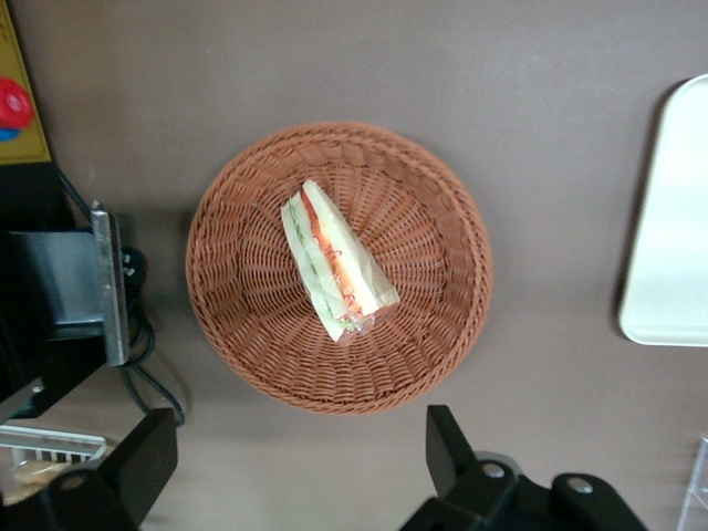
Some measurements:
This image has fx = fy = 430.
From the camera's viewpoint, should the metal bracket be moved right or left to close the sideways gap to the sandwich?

Right

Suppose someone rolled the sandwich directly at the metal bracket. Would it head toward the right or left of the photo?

Left

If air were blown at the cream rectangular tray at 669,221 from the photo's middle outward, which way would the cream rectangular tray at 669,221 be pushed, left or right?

Right

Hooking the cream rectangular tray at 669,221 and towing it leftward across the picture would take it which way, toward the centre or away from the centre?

Toward the centre

